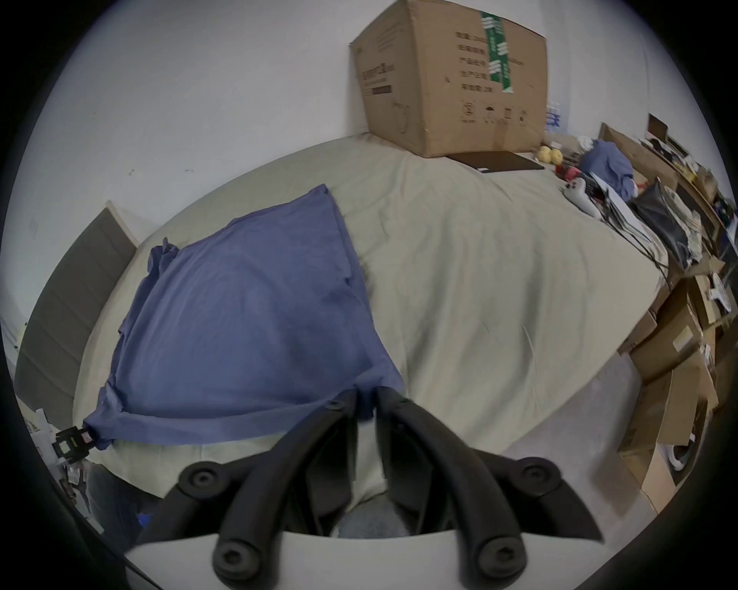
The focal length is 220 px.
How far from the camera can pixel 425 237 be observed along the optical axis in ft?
0.991

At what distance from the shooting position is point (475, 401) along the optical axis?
162mm

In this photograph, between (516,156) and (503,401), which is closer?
(503,401)

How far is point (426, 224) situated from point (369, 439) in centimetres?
29.8

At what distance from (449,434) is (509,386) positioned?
144 mm

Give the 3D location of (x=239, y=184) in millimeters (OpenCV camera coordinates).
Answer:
(-537, -462, 728)

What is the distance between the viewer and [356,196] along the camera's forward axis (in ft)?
1.359

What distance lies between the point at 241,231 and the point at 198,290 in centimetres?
16.4

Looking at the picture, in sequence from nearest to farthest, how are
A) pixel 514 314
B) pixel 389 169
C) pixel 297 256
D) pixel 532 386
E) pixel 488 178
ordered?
1. pixel 532 386
2. pixel 514 314
3. pixel 297 256
4. pixel 488 178
5. pixel 389 169

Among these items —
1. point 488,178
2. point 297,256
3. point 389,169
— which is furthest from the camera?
point 389,169

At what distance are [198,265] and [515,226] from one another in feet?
1.959

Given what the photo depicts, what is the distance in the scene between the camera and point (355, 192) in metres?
0.429

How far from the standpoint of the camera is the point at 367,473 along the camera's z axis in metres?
0.139

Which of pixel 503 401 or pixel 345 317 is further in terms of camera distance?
pixel 345 317

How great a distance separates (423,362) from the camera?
19.3cm

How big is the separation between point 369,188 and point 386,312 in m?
0.310

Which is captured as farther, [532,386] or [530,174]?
[530,174]

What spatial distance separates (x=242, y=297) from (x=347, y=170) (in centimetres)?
44.1

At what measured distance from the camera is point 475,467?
45 millimetres

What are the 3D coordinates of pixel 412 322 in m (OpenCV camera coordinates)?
(0.045, 0.028, 0.223)

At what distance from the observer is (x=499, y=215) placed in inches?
12.33

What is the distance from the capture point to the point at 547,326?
18.6cm

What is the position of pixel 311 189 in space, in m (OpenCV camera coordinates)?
(-0.141, -0.261, 0.485)
